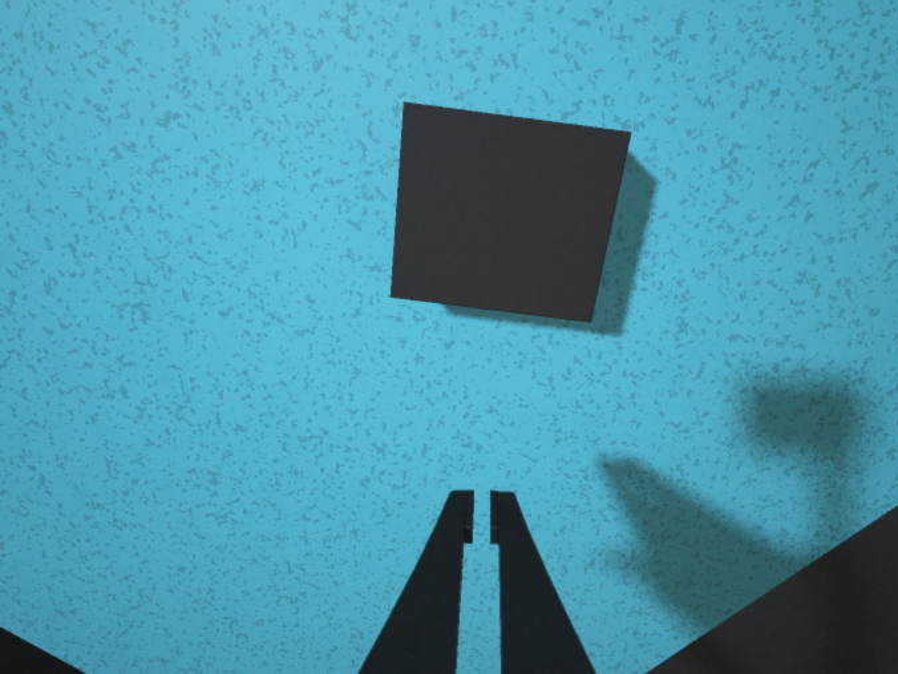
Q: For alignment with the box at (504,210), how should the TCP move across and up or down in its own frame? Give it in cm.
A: Right by 0.7 cm / up by 7.2 cm
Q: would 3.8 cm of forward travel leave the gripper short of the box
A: Yes
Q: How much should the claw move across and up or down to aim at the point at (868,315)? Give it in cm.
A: Right by 19.1 cm / up by 1.5 cm
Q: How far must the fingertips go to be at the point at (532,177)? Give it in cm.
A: 11.7 cm
